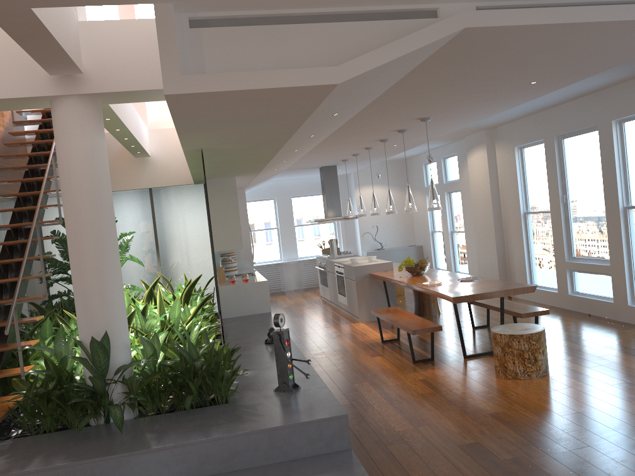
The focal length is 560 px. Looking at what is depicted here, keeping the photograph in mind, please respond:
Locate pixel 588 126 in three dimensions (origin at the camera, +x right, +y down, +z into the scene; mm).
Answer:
(3270, -1354, 6745)

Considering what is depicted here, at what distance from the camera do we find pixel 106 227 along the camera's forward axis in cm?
380

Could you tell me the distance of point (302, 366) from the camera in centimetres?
465

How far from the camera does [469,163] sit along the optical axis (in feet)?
31.5

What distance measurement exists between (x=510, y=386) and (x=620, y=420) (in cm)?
102

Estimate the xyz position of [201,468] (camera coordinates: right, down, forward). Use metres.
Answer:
(-0.68, 1.35, 3.27)

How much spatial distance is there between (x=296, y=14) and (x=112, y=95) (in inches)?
61.3

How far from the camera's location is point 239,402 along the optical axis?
3.90 m

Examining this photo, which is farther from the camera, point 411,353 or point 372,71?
point 411,353

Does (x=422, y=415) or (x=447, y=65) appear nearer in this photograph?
(x=447, y=65)

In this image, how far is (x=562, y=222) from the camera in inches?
294

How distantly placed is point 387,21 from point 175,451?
2723 mm

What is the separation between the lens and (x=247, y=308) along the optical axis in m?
7.62

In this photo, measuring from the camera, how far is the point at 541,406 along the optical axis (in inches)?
165

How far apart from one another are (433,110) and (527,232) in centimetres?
369

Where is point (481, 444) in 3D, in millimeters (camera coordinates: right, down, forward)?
(1070, 1354, 3652)

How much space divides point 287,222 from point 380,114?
7610 mm

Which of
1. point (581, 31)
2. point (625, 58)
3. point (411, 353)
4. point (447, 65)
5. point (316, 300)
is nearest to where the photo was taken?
point (581, 31)

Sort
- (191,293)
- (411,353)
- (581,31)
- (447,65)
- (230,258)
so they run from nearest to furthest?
(581,31) < (447,65) < (411,353) < (191,293) < (230,258)

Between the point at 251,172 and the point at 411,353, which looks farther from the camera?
the point at 251,172

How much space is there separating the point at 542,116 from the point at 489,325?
116 inches

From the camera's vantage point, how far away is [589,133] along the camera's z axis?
6.85m

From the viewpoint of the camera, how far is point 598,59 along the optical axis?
13.4ft
